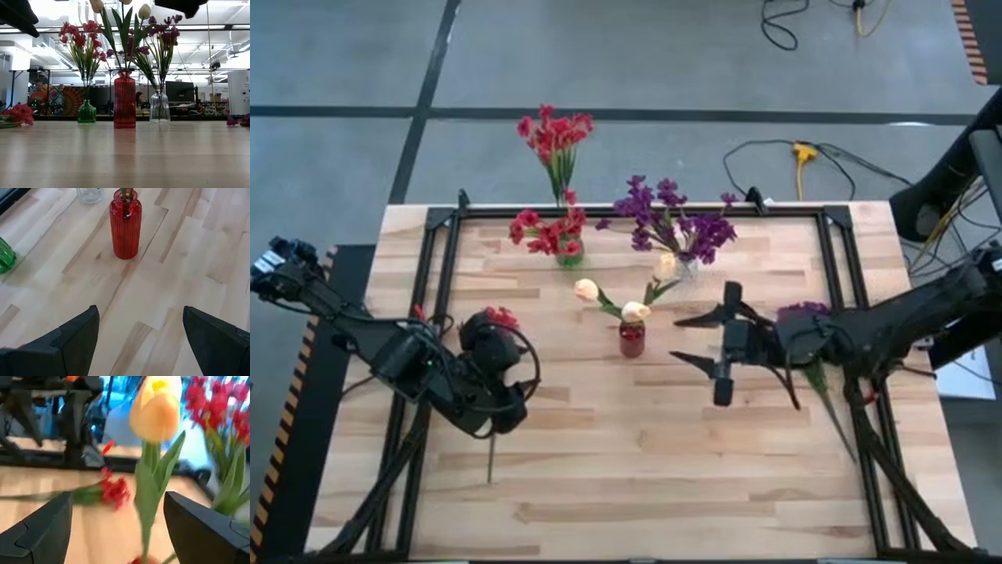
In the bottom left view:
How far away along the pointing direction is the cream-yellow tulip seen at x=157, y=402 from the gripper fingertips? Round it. 4 centimeters or so.
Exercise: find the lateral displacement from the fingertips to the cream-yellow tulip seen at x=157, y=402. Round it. Just about 2 centimeters to the right.
